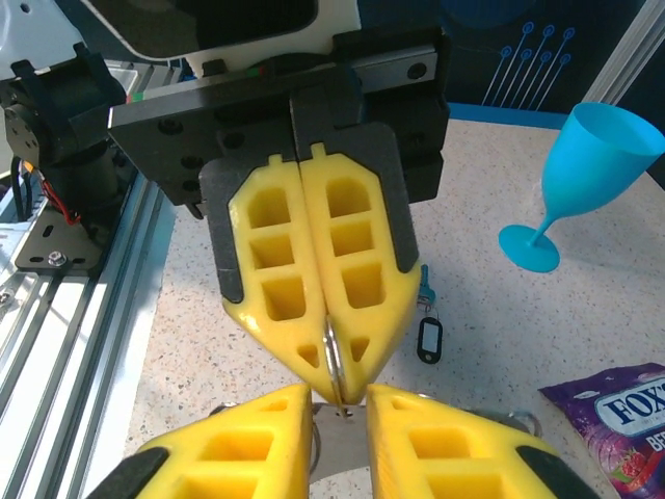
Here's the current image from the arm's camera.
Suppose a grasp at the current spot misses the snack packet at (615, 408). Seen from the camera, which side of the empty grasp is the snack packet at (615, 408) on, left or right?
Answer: right
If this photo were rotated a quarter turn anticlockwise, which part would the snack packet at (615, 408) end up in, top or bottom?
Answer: top
